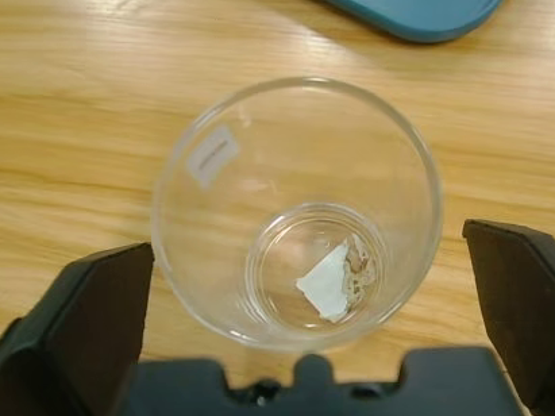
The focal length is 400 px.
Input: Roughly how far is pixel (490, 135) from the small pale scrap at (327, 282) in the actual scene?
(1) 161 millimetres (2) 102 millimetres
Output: (2)
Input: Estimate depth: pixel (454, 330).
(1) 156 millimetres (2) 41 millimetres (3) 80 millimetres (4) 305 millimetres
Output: (1)
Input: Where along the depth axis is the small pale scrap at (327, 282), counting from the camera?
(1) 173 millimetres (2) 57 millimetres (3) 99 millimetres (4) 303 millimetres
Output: (1)
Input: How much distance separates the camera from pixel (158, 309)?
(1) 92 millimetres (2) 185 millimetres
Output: (2)
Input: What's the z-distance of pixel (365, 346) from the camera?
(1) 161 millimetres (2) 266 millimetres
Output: (1)
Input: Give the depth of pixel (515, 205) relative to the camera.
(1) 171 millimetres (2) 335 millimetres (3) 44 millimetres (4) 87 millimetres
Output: (1)
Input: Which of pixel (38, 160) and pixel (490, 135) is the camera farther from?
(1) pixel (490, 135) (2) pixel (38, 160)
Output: (2)
